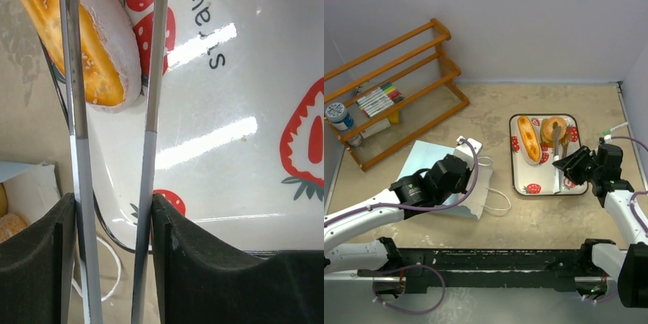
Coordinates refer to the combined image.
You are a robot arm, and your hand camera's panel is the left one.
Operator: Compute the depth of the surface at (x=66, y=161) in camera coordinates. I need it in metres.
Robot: 0.342 metres
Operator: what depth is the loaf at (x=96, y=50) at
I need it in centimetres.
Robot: 21.1 centimetres
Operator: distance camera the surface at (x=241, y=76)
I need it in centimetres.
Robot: 19.3 centimetres
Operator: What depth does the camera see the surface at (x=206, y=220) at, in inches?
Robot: 9.2 inches
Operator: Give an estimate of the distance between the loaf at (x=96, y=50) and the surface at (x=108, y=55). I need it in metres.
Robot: 0.010 metres
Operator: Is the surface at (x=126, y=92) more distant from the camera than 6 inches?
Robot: yes
